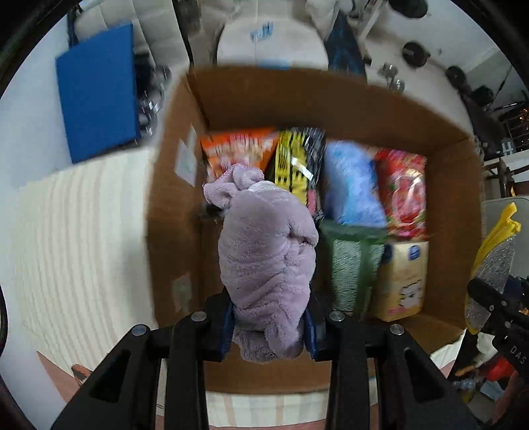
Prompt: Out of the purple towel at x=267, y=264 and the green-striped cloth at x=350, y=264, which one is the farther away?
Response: green-striped cloth

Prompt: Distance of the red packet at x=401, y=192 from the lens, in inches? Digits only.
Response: 7.7

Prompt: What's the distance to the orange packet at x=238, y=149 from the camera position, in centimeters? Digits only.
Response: 17.8

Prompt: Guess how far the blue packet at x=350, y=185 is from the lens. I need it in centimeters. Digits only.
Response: 18.6

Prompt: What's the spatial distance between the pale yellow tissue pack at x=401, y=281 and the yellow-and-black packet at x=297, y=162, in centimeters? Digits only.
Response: 16.9

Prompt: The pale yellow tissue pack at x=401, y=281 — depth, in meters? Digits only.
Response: 0.178

